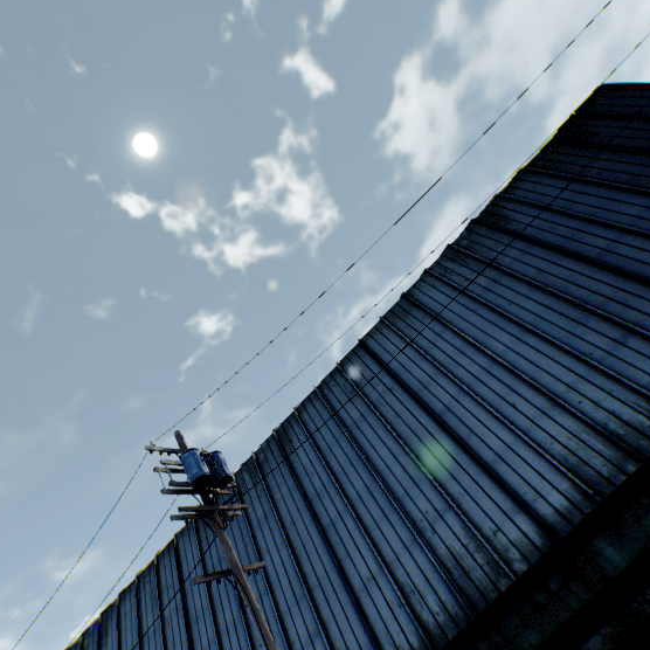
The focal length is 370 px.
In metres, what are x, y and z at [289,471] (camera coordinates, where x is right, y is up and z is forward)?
(-1.52, -6.19, 15.73)

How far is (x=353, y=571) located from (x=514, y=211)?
48.0ft

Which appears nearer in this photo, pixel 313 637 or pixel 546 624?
pixel 546 624

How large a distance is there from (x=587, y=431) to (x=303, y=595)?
1037 centimetres

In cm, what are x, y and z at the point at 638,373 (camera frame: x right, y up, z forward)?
(842, -131, 1049)

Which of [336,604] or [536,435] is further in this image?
[336,604]

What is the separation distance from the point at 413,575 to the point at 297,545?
455 cm

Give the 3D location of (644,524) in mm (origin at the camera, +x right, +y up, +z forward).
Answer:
(7457, -4666, 9147)

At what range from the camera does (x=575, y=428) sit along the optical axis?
10698 mm

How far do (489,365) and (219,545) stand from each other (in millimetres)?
13354

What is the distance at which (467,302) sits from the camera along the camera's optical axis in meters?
14.7

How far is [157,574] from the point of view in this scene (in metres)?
17.3

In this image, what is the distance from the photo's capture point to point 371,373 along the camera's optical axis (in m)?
15.7

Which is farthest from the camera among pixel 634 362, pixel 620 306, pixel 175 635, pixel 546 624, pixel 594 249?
pixel 175 635

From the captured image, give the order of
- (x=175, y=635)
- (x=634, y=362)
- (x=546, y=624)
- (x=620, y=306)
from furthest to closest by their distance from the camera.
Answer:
(x=175, y=635) > (x=620, y=306) > (x=634, y=362) > (x=546, y=624)

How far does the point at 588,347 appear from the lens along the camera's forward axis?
37.7 feet

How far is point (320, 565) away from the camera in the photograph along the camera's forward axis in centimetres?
1299

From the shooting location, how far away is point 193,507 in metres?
8.43

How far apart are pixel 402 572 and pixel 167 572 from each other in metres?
11.8

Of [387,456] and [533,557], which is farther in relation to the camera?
[387,456]

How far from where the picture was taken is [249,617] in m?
13.6

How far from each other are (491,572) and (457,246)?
462 inches

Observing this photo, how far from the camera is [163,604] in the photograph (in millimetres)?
16244
